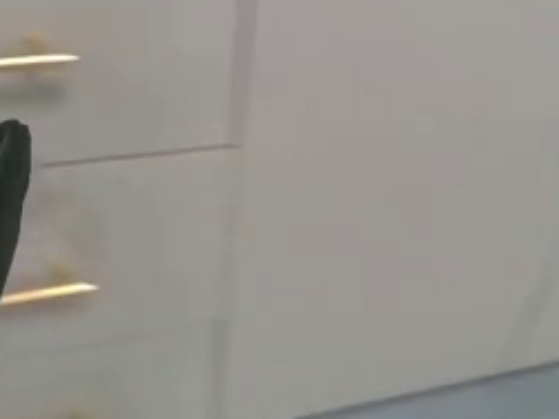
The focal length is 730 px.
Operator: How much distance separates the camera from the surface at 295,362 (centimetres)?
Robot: ~88.3 cm
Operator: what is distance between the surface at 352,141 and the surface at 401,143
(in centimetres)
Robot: ~5.3 cm
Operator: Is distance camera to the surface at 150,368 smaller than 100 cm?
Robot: yes
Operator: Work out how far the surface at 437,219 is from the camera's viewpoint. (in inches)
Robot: ~31.1 in
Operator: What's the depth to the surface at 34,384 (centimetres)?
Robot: ~74.8 cm
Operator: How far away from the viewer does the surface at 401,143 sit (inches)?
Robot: ~27.3 in
